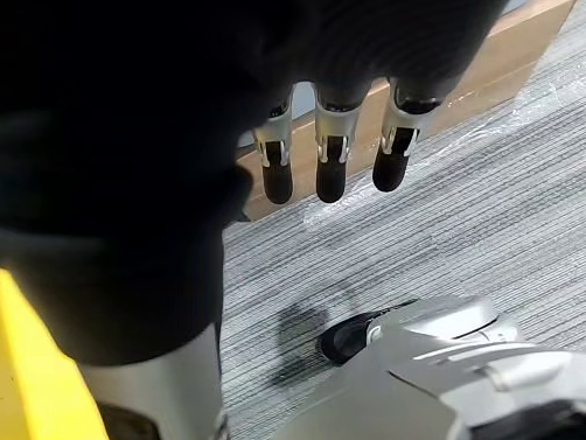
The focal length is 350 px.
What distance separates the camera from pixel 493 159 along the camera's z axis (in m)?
0.552

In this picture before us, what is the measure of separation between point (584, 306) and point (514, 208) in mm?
169

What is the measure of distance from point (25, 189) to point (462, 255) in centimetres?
55.4

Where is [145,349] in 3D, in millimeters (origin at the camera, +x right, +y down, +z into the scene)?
(-29, 26, 69)

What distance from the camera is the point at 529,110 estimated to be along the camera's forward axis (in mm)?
563

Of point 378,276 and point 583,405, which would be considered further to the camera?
point 378,276

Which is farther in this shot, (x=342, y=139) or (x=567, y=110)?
(x=567, y=110)

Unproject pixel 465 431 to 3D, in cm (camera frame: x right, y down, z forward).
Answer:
(4.3, 5.3, 8.2)

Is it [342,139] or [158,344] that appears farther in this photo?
[342,139]

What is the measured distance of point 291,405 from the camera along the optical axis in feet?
1.646

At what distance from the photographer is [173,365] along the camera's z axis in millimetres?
73

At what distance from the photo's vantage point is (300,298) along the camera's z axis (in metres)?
0.542

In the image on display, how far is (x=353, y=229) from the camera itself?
0.558 m

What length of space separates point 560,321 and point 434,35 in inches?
22.41

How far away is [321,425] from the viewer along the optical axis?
13.5 centimetres

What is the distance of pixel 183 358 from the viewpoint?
0.074 m

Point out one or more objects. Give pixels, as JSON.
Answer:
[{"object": "cardboard box", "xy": [527, 40]}]
